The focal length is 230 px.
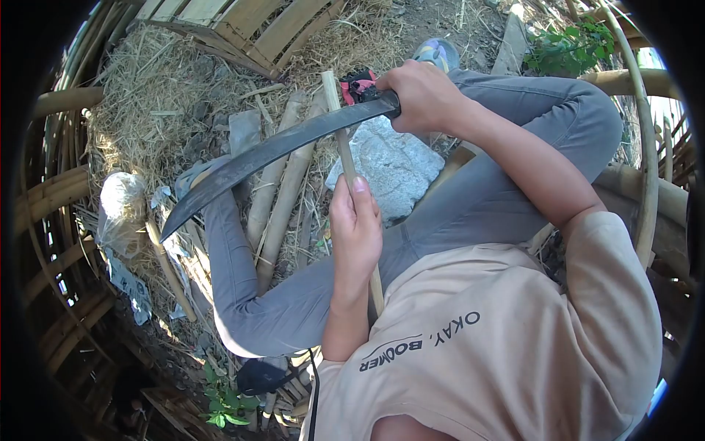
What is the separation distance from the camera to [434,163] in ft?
1.46

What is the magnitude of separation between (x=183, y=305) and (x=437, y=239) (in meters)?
0.96

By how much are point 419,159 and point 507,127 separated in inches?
9.96

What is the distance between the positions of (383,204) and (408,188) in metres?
0.06

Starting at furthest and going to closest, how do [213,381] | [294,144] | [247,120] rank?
1. [213,381]
2. [247,120]
3. [294,144]

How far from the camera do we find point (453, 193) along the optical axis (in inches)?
14.01

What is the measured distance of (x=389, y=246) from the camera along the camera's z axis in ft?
1.25

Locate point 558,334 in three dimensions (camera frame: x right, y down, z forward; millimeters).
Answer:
(146, 78, 101)

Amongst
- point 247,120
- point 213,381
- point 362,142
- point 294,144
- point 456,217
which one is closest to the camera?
point 294,144

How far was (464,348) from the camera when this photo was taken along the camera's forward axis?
0.542ft

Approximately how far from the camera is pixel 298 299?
0.40 m

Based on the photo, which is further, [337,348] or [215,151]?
[215,151]

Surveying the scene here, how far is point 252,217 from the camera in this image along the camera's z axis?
54.4cm

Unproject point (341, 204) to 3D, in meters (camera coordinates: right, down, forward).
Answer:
(-0.019, -0.026, 0.257)

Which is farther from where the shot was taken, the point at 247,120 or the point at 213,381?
the point at 213,381

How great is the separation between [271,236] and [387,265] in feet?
1.09

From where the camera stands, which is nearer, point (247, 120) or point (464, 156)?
point (464, 156)

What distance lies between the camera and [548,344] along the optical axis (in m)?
0.10

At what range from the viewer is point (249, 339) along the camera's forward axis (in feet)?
1.25

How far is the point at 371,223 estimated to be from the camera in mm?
248

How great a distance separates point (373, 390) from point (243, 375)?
67.2 centimetres

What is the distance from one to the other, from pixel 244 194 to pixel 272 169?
15.9 centimetres

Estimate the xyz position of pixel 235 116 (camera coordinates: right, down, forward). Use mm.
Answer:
(-339, -306, 499)
